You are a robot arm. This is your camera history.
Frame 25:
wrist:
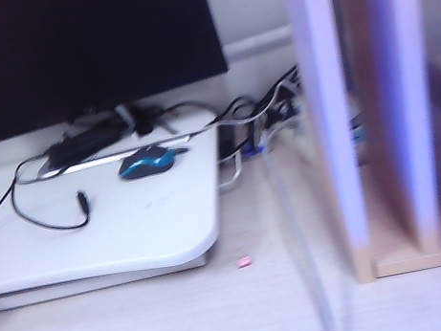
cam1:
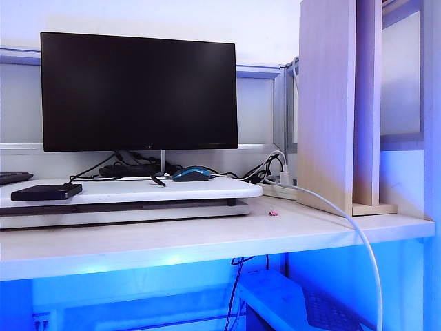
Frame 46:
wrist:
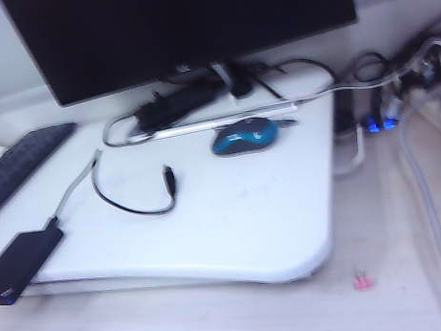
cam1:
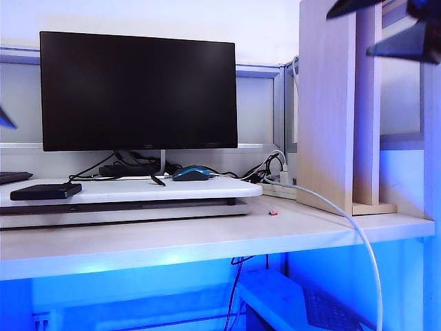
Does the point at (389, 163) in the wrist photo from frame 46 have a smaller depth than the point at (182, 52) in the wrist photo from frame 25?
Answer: Yes
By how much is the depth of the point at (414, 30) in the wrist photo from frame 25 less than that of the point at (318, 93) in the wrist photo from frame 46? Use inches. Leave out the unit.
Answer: 12.6
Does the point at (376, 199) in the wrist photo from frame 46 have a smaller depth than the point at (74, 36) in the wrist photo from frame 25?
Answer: Yes
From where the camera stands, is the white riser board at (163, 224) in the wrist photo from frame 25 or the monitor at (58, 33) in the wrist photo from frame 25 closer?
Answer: white riser board
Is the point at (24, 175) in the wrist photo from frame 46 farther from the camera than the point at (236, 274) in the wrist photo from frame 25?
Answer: Yes
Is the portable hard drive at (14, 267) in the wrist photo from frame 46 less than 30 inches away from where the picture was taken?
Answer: Yes
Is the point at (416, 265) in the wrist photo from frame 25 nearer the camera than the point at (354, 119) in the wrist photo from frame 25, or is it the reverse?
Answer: point at (416, 265) in the wrist photo from frame 25
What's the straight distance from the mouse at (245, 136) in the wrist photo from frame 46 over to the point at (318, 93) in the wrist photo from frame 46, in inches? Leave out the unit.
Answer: 6.3
